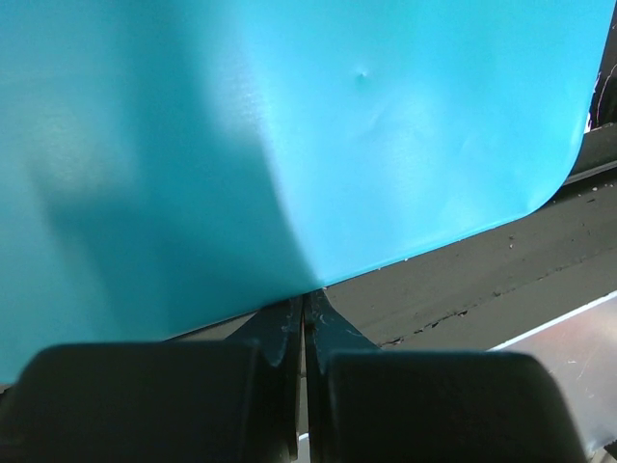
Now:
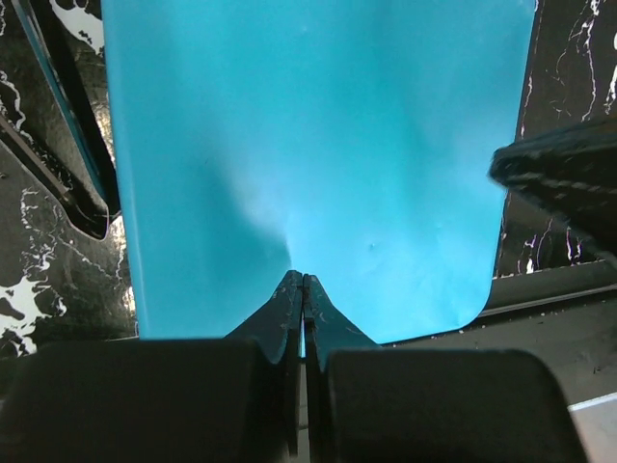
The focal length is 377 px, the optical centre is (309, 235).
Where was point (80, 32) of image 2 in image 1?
out of view
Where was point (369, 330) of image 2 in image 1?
[380, 254]
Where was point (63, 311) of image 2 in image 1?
out of view
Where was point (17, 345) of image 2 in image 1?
out of view
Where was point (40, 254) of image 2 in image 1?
out of view
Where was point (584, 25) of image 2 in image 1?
out of view
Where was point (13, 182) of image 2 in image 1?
out of view
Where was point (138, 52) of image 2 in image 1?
out of view
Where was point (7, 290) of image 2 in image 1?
out of view
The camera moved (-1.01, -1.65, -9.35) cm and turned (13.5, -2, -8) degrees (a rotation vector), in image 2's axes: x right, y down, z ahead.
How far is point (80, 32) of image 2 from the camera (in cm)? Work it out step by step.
Match in image 1: out of view, so can't triangulate
Depth ~ 18.0 cm
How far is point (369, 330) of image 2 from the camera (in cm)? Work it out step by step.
Match in image 1: (380, 254)
Lens distortion: small
With the camera's turn undone = (380, 254) rotated by (-13.5, 2, 8) degrees = (387, 357)
Parallax in y = 357 - 330 = 27 px
Pixels from centre = 357 - 235 = 122 px
Depth = (focal length * move down - pixels from centre * move ahead) / parallax = (377 * (-1.65) - 122 * (-9.35)) / 27 = (-622.05 - (-1140.7)) / 27 = 518.65 / 27 = 19.2 cm
